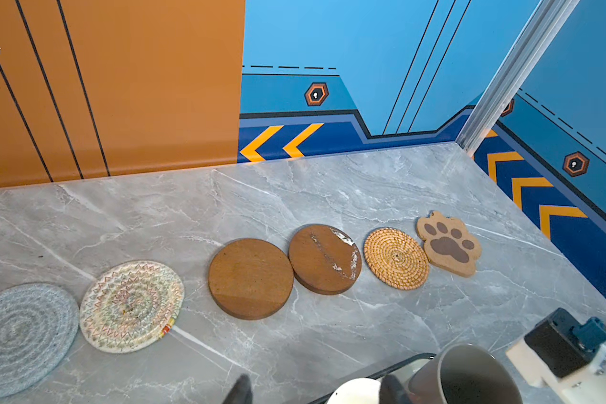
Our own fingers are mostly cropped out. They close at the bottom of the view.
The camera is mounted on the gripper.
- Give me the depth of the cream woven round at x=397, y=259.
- 0.505 metres
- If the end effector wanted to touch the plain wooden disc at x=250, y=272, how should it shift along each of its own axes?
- left 0.084 metres, down 0.168 metres and forward 0.282 metres
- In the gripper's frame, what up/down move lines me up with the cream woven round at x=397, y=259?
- down 0.202 metres
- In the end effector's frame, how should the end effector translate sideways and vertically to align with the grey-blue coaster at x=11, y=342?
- left 0.301 metres and down 0.165 metres
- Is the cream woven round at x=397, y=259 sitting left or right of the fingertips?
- right
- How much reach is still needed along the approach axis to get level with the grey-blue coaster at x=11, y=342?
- 0.173 metres
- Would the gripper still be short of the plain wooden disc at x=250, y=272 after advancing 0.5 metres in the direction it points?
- no
